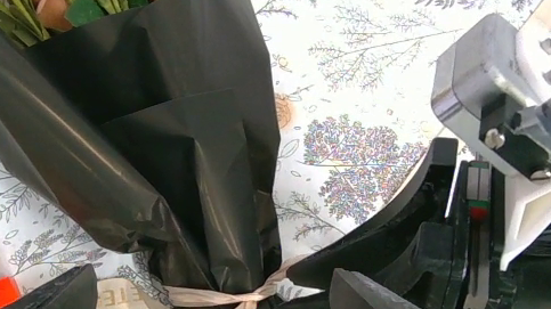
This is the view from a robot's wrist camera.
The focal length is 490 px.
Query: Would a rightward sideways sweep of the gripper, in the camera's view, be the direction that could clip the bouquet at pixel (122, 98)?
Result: No.
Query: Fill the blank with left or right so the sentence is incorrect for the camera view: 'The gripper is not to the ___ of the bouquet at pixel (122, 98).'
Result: Right.
